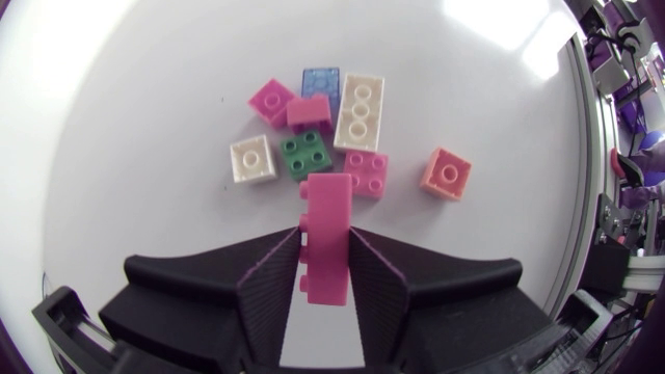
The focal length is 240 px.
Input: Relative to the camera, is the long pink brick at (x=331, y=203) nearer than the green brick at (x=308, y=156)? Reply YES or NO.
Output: YES
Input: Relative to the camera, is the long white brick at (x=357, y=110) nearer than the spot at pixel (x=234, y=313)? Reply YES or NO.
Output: NO
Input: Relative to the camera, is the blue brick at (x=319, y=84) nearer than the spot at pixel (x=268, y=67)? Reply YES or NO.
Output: YES
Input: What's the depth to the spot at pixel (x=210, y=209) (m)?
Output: approx. 0.195 metres
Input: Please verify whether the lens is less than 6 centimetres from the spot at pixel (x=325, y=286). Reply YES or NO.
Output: NO
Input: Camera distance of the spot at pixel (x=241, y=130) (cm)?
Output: approx. 20.6 centimetres
